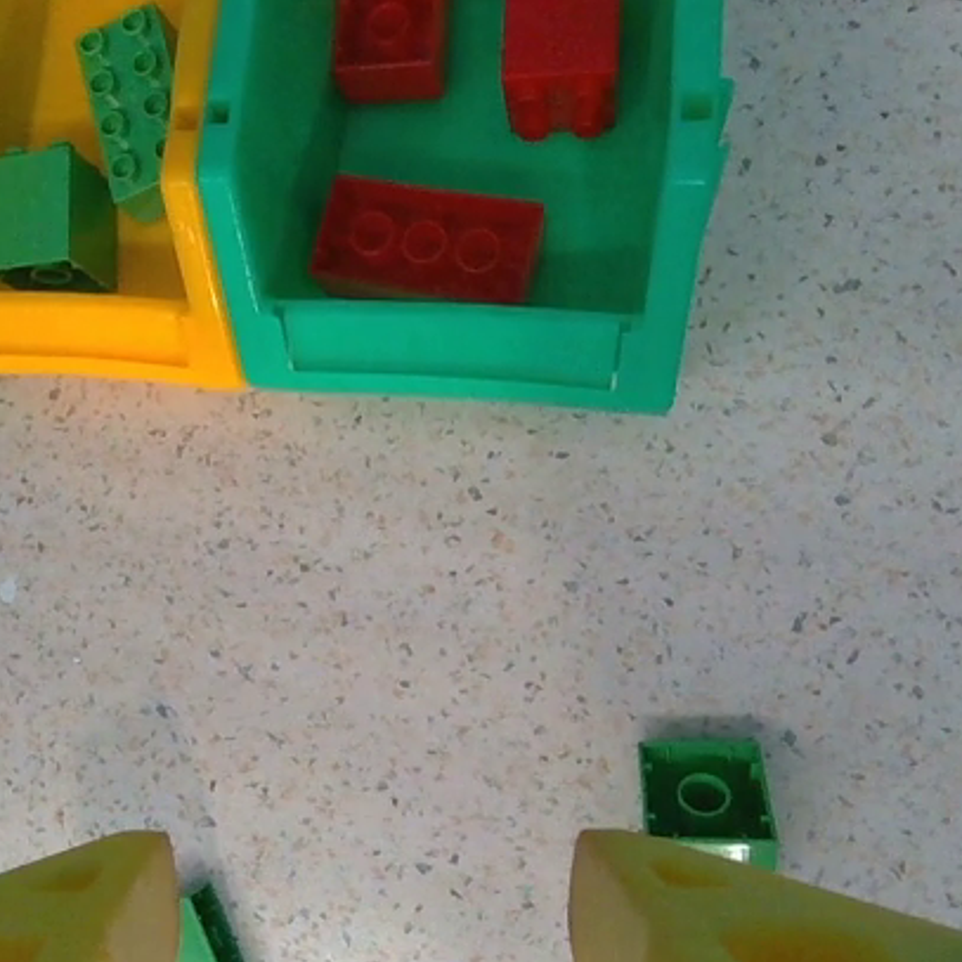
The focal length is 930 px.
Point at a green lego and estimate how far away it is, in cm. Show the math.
Pixel: (703, 783)
Endpoints: (644, 808), (769, 801)
Span in the image = √((769 − 644)² + (808 − 801)²) = 125 px
True span ≈ 3.1 cm
Distance from the camera = focal length × true span / span in the image = 930 × 3.1 / 125 = 23.1 cm
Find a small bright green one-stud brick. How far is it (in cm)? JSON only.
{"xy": [48, 206], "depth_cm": 29.2}
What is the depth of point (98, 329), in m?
0.277
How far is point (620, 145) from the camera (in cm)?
27.7
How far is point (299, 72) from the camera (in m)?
0.259
